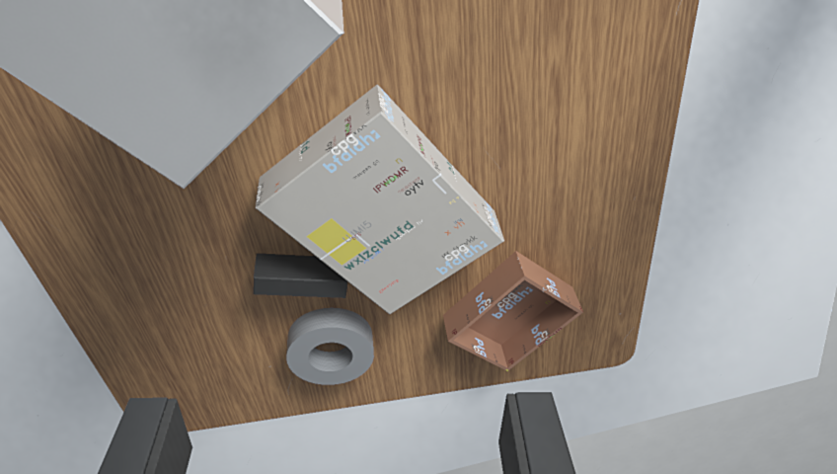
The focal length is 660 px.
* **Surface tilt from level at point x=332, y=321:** 90°
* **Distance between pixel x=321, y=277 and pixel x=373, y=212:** 0.068 meters
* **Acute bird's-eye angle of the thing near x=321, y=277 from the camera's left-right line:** 10°
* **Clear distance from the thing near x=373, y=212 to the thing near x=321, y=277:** 0.004 meters
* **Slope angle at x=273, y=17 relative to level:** 0°
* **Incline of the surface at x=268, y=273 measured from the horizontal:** 88°
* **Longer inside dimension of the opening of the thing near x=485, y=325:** 0.071 meters
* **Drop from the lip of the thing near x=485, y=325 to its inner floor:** 0.023 meters
